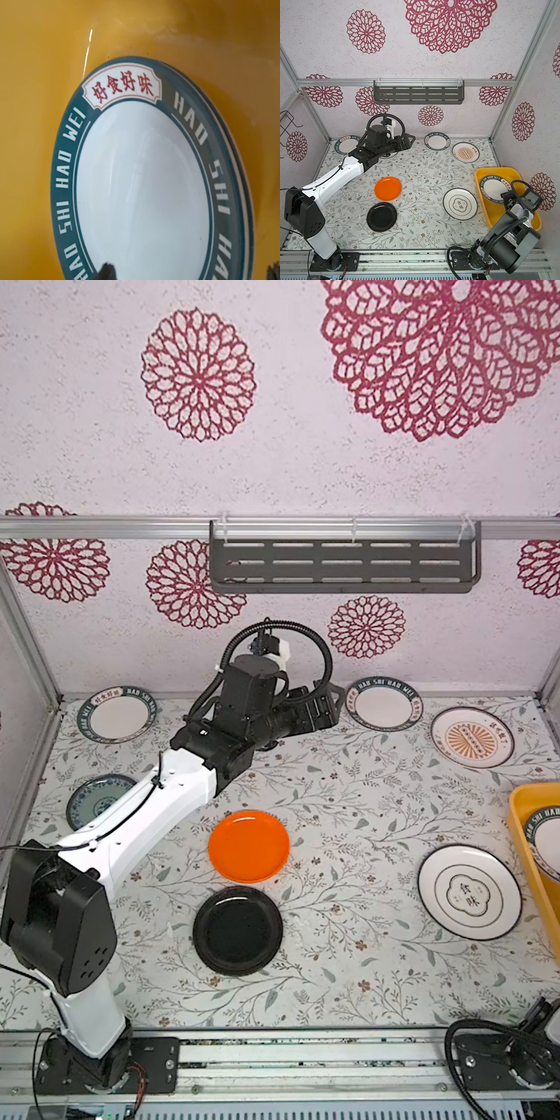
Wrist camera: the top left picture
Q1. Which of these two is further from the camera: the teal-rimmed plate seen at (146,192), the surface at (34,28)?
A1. surface at (34,28)

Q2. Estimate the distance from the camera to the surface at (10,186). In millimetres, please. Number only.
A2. 229

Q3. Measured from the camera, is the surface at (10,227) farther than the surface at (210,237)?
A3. yes

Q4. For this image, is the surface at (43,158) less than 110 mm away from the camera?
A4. no

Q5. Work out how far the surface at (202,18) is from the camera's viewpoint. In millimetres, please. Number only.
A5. 134

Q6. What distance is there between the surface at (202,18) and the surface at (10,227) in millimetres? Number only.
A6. 217

